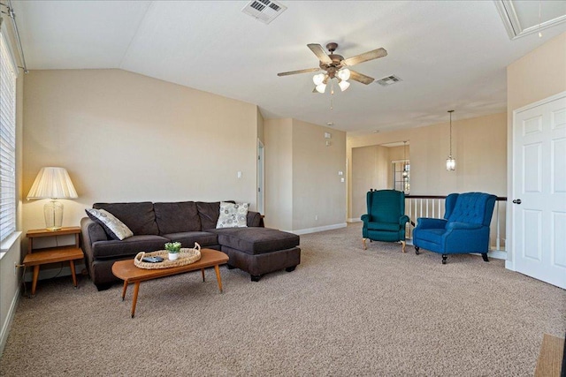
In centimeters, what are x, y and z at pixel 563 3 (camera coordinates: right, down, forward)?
(253, -167, 259)

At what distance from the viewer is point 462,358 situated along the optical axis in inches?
71.6

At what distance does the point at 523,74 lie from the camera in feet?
11.9

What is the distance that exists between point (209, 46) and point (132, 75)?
4.99ft

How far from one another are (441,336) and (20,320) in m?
3.26

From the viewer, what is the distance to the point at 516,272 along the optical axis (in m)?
3.66

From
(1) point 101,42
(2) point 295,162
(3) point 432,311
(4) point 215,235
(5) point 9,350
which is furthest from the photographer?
(2) point 295,162

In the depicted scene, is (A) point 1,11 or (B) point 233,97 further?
(B) point 233,97

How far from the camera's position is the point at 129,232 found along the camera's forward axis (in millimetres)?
3525

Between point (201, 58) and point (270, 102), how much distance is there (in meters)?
2.01

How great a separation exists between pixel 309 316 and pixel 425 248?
2.90 metres

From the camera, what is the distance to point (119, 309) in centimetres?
255

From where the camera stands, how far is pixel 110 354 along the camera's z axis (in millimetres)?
1861

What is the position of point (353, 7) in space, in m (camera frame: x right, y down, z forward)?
(0.64, -1.64, 2.61)

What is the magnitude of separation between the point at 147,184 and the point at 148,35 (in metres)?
2.05

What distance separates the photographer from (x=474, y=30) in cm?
299

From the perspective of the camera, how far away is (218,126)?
16.8 feet

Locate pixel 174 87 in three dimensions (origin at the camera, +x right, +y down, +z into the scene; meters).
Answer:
(-1.71, -1.59, 4.54)

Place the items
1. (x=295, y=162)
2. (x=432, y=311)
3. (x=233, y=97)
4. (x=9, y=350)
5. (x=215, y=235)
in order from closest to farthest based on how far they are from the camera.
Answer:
(x=9, y=350), (x=432, y=311), (x=215, y=235), (x=233, y=97), (x=295, y=162)

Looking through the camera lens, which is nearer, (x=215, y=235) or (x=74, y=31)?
(x=74, y=31)

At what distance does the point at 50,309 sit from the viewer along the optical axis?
2.55 metres

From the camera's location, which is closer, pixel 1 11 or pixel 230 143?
pixel 1 11

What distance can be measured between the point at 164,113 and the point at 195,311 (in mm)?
3146
